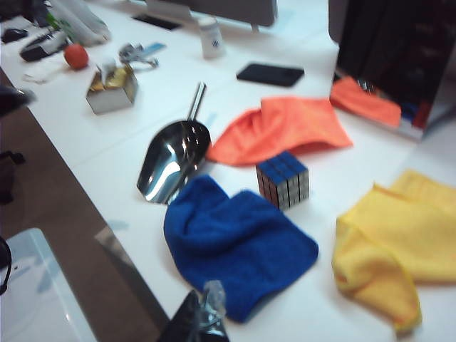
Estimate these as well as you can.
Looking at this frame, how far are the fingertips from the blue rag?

It measures 34.9 centimeters.

